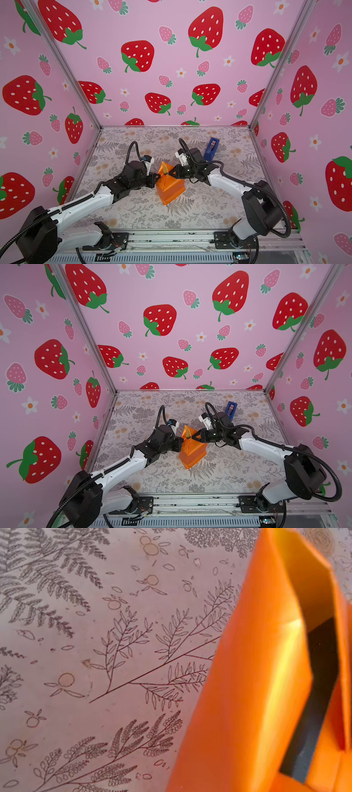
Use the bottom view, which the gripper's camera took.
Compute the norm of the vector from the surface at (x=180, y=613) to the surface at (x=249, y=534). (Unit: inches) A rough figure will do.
4 inches
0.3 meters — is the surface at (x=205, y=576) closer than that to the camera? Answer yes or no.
Yes
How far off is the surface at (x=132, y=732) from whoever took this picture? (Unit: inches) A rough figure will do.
8 inches
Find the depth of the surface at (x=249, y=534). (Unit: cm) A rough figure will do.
28 centimeters
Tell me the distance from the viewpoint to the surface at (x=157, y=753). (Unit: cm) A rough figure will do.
22 centimeters
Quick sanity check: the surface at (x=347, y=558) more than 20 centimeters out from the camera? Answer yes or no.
Yes
